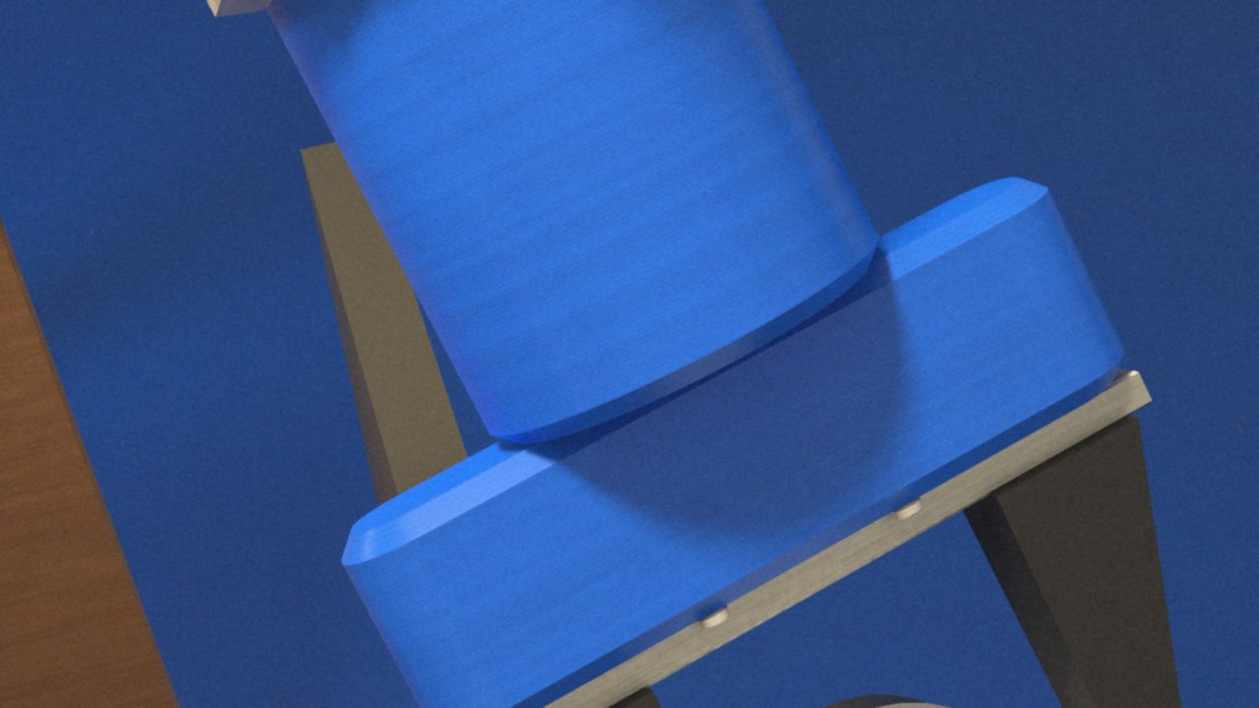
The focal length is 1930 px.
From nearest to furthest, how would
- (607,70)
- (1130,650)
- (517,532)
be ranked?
1. (607,70)
2. (517,532)
3. (1130,650)

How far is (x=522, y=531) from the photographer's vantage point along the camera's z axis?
0.28 meters

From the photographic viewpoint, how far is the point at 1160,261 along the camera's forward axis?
6.908 feet

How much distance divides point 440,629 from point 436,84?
0.08m

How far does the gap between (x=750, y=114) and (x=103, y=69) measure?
7.677 ft

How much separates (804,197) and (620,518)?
0.177ft

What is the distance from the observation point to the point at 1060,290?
294 millimetres

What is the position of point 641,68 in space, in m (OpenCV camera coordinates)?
(0.002, -0.039, 0.260)

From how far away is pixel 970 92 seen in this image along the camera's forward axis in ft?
7.69

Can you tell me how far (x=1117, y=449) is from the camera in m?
0.30

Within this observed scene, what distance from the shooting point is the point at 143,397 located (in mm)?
2038

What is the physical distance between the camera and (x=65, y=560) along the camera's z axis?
3.618 feet

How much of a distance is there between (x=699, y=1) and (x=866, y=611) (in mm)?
1556

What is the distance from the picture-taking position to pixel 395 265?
56.0cm

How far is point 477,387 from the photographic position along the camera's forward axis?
283mm

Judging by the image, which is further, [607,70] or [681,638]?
[681,638]

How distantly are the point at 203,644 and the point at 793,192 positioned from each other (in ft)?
5.28

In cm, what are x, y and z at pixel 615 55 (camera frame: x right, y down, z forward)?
(-0.2, -4.0, 25.9)

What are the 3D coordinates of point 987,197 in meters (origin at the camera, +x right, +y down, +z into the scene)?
(0.055, -0.024, 0.298)

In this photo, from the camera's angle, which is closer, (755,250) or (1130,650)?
(755,250)

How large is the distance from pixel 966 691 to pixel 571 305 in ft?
4.95

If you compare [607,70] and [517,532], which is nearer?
[607,70]

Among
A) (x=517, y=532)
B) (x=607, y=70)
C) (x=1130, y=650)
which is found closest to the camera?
(x=607, y=70)
